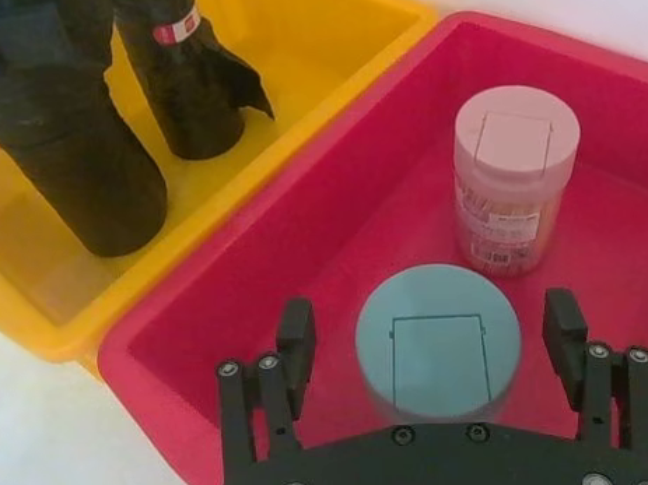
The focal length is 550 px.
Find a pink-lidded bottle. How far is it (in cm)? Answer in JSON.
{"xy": [518, 133], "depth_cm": 21.6}
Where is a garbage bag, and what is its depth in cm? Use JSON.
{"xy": [35, 6], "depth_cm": 18.6}
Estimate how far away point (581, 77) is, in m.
0.273
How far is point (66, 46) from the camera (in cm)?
20.1
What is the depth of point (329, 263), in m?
0.275
